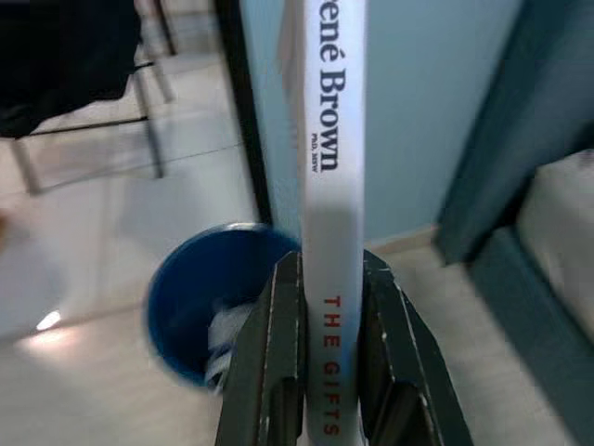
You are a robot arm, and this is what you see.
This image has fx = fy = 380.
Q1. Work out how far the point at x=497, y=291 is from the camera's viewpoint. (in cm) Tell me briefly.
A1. From where the picture was taken, the point at x=497, y=291 is about 79.9 cm away.

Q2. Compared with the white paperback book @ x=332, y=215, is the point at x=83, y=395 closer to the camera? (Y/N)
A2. N

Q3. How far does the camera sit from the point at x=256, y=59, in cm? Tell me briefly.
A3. The estimated depth of the point at x=256, y=59 from the camera is 47.1 cm.

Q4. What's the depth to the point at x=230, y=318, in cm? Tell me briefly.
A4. In camera coordinates, the point at x=230, y=318 has a depth of 76.1 cm.

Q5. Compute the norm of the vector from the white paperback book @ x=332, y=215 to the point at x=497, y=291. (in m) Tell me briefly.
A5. The white paperback book @ x=332, y=215 and the point at x=497, y=291 sit about 0.849 m from each other.

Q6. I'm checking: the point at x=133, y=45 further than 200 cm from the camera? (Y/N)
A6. N

